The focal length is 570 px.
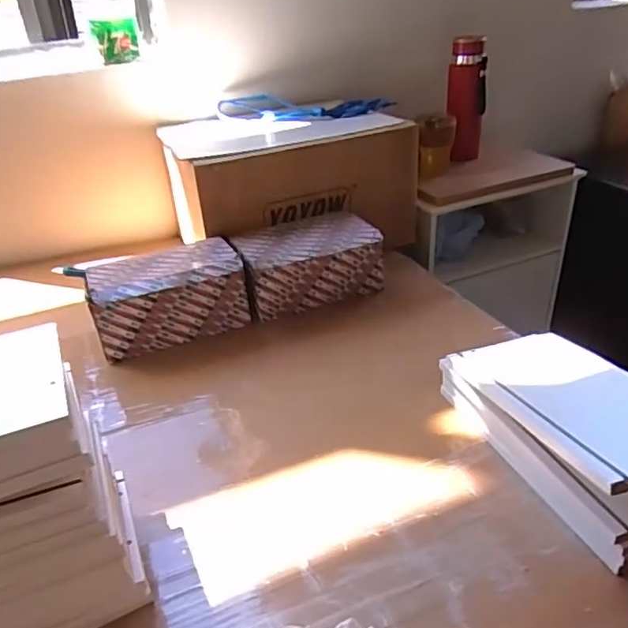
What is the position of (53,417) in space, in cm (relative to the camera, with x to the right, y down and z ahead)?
(-17.8, 7.1, 38.3)

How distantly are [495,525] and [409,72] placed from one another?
151.0 centimetres

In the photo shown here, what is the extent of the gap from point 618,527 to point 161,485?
472 mm

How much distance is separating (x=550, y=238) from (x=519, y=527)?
101.2 cm

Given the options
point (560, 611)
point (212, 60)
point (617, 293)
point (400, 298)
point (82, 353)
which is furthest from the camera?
point (617, 293)

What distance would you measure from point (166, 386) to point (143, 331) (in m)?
0.092

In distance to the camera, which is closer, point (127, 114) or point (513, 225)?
point (127, 114)

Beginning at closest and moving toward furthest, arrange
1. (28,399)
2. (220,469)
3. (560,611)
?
(28,399) < (560,611) < (220,469)

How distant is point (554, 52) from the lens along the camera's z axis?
1.697 m

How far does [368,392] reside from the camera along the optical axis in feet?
2.861

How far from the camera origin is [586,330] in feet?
6.259

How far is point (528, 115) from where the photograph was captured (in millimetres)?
1796

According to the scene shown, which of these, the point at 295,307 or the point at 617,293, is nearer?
the point at 295,307

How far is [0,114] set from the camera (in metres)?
1.145

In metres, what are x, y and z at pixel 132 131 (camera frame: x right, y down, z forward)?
(-0.377, -0.377, 1.196)

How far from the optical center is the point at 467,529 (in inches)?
22.76

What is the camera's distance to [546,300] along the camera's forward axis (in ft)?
4.909

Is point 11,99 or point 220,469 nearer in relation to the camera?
point 220,469

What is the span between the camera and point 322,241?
986mm

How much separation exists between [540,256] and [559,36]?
2.252 ft

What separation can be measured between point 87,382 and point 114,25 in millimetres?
711

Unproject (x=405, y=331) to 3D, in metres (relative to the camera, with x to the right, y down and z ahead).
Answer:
(0.151, 0.030, 0.951)

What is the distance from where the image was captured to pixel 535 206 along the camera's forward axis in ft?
4.599
